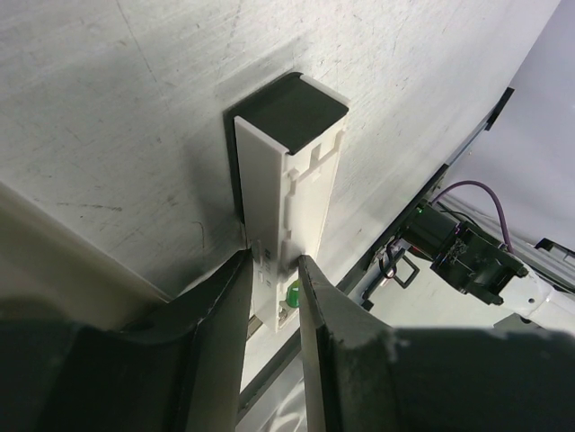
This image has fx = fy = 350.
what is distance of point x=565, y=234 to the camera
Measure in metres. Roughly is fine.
0.72 m

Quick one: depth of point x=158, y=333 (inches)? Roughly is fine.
3 in

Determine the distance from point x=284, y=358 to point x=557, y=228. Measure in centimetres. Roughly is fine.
65 cm

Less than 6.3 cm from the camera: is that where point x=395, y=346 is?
yes

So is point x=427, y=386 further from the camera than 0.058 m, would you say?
no

